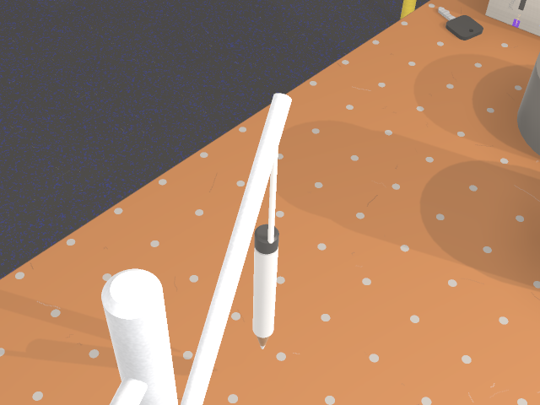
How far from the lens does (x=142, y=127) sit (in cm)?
155.3

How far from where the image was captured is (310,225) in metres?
0.48

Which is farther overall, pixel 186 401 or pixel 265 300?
pixel 265 300

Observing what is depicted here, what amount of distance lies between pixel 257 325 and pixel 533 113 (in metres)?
0.27

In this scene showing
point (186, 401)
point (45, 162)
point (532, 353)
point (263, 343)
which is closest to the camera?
point (186, 401)

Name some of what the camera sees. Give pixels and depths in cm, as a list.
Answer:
- key [461,25]: 62.0 cm

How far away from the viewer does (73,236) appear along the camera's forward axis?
47.4 cm

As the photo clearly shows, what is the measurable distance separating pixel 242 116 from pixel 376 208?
1.11 meters

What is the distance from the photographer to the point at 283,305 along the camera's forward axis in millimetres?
445

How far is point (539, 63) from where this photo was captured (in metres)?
0.52

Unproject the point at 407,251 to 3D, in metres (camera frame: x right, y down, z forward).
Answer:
(0.084, 0.030, 0.473)

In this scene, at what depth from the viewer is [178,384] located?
41.1 centimetres

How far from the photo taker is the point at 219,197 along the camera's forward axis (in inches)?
19.58

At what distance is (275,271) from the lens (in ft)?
1.11

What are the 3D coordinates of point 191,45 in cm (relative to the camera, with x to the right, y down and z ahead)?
(-17.4, -35.0, 173.1)

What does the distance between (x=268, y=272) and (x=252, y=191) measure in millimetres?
84

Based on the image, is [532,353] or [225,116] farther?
[225,116]

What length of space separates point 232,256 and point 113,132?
4.368ft
